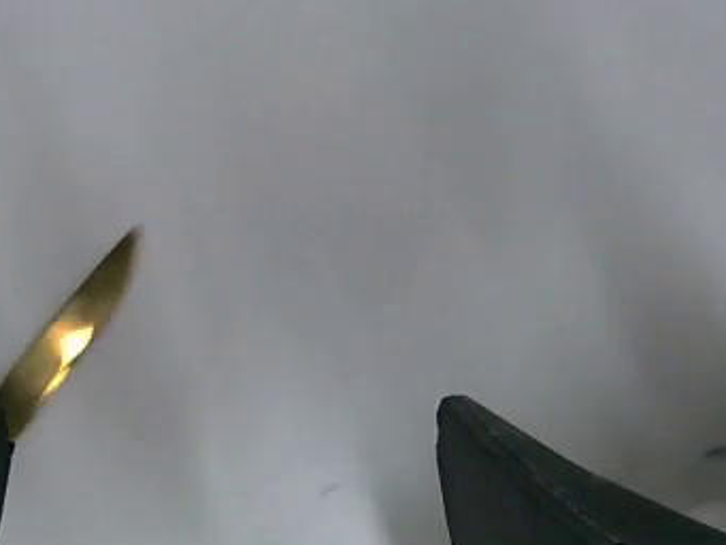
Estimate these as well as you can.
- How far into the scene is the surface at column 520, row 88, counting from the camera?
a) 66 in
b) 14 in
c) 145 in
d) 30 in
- b) 14 in
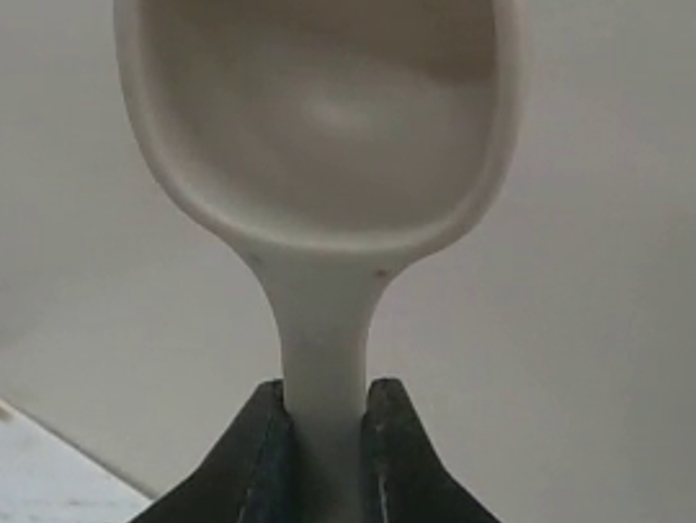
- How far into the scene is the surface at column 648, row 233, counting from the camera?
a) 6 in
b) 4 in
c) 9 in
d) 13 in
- d) 13 in
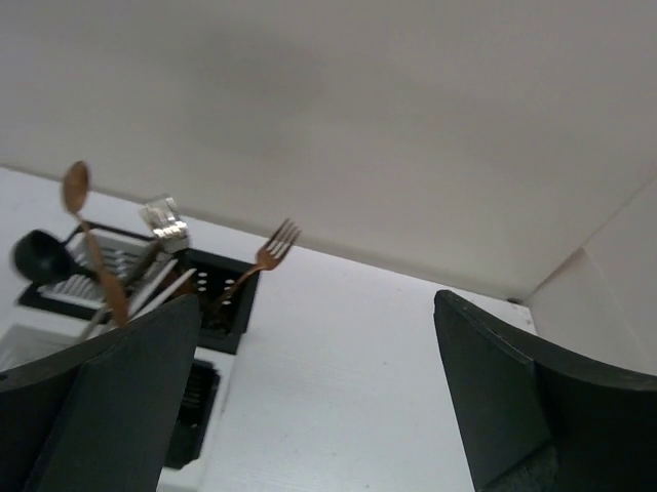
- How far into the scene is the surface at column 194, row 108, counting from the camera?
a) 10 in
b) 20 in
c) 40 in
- b) 20 in
